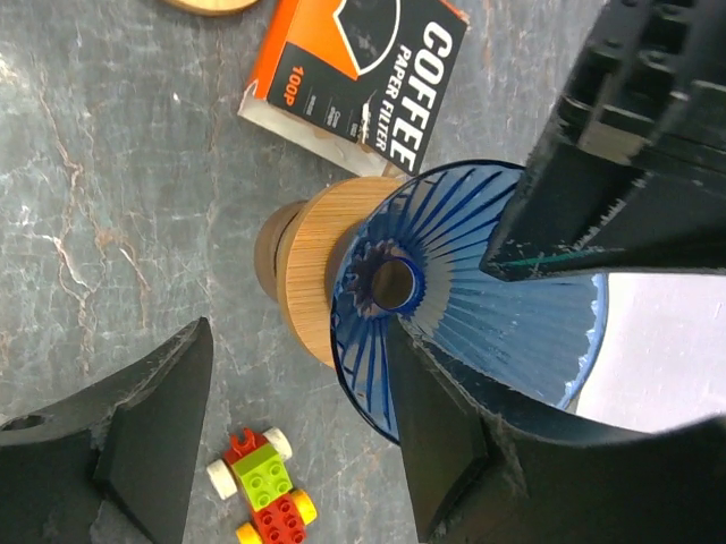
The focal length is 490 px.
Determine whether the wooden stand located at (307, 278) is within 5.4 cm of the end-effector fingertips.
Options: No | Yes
No
